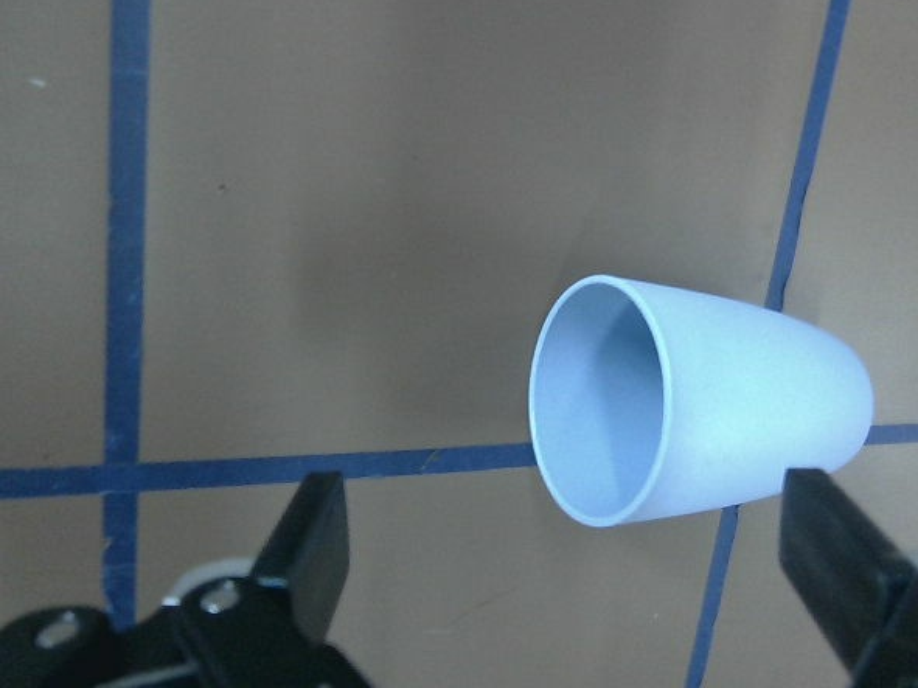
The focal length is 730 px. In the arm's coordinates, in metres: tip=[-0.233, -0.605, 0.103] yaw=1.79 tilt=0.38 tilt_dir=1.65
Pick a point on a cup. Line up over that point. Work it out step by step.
Cup: at (678, 399)
Going straight down, the gripper lands at: (436, 351)
Error right in the picture ≈ 0.048 m
Error up in the picture ≈ 0.003 m
Picture right, in the arm's axes = (cos(yaw), sin(yaw)) = (cos(1.79), sin(1.79)) = (-0.217, 0.976)
Picture up, in the arm's axes = (-sin(yaw), cos(yaw)) = (-0.976, -0.217)
Move = error right × picture right + error up × picture up = 0.048 × (-0.217, 0.976) + 0.003 × (-0.976, -0.217) = (-0.013, 0.046) m
Goal = tip + move = (-0.233, -0.605) + (-0.013, 0.046) = (-0.246, -0.559) m
Length of the move = √((-0.013)² + 0.046²) = 0.048 m
Lined up to begin with (within 0.02 m)? 0.048 ≥ 0.02, so no
